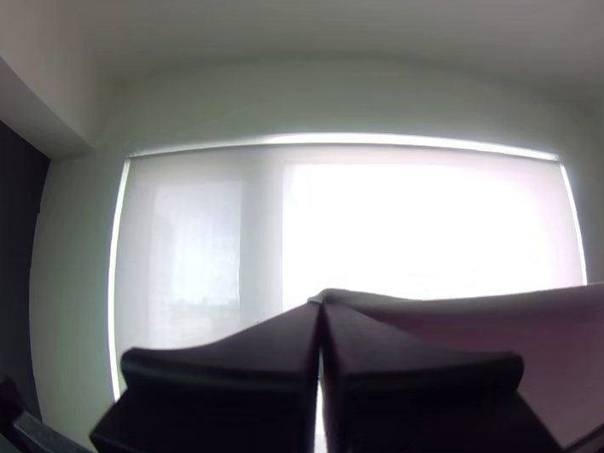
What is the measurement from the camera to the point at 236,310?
0.869 m

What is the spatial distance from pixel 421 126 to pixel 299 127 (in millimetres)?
445

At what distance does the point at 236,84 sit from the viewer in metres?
1.044

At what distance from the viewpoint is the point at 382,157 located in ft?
3.163

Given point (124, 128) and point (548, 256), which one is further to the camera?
point (124, 128)

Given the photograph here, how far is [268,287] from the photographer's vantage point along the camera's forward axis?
881mm

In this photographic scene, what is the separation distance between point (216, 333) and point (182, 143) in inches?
26.67

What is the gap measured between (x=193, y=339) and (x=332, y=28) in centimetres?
117.8

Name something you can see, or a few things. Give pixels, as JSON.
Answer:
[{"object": "shirt", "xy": [476, 335]}]

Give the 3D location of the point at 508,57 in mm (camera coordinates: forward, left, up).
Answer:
(868, -867, 733)

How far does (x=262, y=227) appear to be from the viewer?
92.8cm

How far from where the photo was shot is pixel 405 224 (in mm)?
902

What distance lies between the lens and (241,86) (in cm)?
104.1

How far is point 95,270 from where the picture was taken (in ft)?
2.997

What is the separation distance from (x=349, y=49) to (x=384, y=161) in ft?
1.599

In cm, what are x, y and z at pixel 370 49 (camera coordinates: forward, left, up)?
(98.9, -26.0, 69.9)
